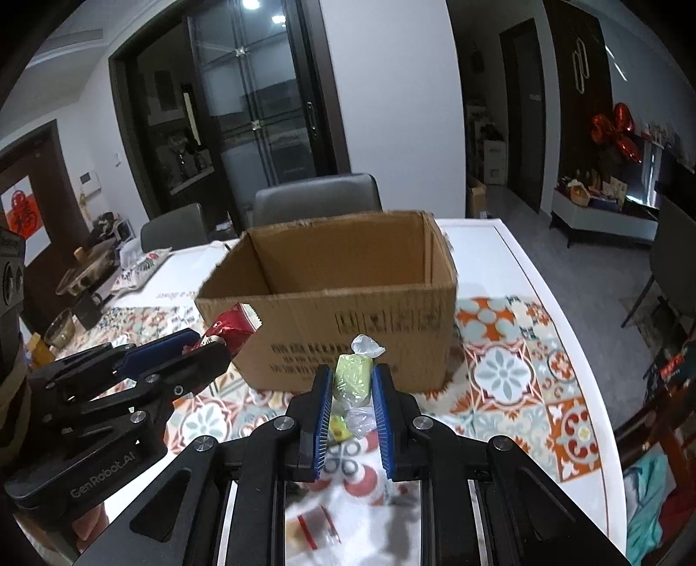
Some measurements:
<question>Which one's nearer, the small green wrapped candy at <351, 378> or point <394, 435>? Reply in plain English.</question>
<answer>Point <394, 435> is the nearer one.</answer>
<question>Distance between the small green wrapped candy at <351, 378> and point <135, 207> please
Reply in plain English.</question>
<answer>Just about 2.315 meters.</answer>
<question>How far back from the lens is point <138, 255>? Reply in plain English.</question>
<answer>About 0.670 meters.</answer>
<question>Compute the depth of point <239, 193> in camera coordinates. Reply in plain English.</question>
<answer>Somewhere near 1.543 meters.</answer>
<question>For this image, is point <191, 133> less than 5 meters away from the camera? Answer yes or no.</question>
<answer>yes</answer>
